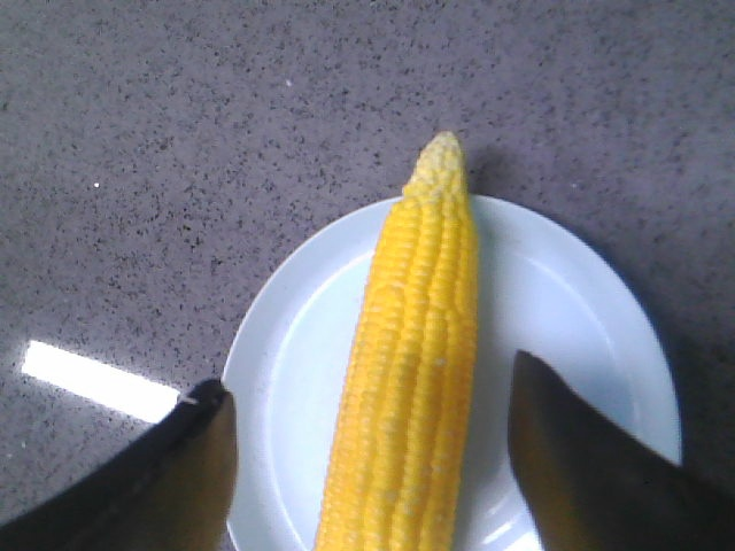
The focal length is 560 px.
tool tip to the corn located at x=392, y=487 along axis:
5 cm
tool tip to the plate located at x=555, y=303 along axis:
10 cm
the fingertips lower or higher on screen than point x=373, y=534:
higher
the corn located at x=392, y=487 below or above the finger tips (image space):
below
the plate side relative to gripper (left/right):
right
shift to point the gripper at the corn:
right: 1 cm / down: 6 cm
